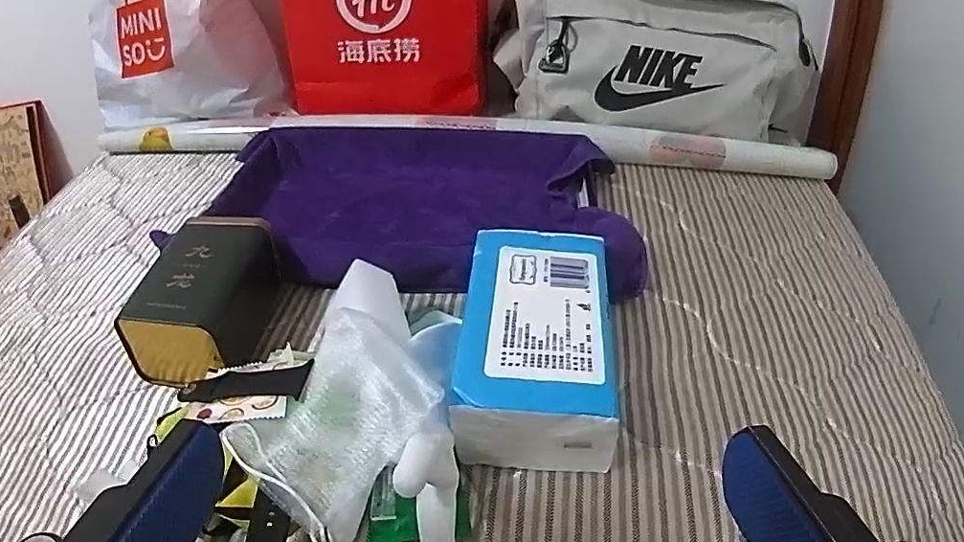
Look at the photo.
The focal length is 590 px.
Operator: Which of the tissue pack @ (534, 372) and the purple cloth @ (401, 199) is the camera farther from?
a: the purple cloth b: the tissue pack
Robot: a
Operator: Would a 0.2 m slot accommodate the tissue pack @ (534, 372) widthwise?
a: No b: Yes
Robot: b
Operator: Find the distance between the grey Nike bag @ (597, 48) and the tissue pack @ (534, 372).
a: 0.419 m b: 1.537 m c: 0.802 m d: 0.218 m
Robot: a
